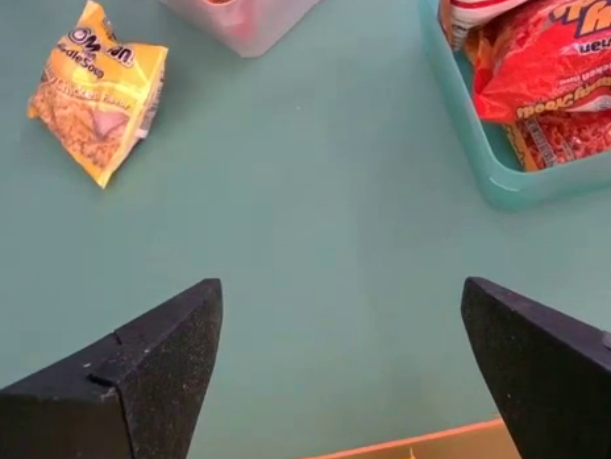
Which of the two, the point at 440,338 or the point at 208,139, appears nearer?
the point at 440,338

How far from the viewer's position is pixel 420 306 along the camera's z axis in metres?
0.281

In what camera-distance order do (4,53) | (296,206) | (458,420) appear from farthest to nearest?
(4,53) > (296,206) > (458,420)

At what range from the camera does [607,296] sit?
10.14 inches

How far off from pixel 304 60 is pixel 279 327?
0.756ft

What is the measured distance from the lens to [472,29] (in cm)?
30.0

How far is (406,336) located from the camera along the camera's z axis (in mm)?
277

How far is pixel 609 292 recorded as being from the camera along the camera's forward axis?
0.846 feet

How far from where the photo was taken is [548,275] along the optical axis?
0.885 ft

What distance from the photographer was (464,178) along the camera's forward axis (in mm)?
304

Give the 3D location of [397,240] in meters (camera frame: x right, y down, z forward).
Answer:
(0.064, 0.008, 0.299)

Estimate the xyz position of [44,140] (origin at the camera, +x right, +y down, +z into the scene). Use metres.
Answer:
(-0.248, -0.084, 0.410)

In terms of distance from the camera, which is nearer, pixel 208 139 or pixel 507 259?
pixel 507 259

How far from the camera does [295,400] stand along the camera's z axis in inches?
10.93

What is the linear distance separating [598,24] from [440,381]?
217 millimetres

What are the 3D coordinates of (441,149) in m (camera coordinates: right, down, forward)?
(0.100, -0.059, 0.316)

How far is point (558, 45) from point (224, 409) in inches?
11.73

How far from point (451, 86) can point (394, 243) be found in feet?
0.371

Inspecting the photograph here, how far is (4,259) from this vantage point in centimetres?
36.7

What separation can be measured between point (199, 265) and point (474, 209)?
0.202 meters

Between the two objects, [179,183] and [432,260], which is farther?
[179,183]

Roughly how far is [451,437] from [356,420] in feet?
0.184

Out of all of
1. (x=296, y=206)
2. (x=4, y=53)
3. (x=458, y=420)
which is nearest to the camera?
(x=458, y=420)
